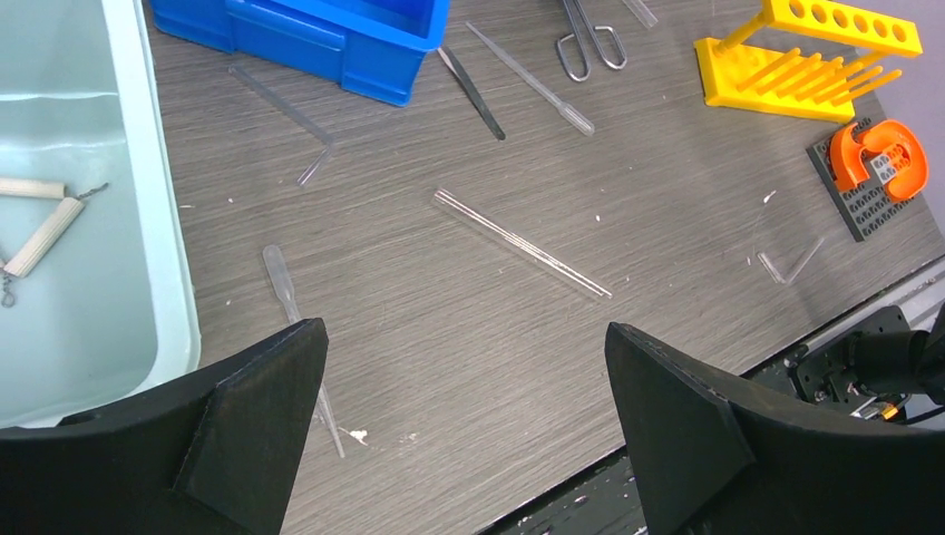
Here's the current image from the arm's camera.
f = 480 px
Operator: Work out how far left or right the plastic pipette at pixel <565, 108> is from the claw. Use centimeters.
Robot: right: 9.2 cm
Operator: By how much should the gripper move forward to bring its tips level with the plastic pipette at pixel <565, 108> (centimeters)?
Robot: around 32.4 cm
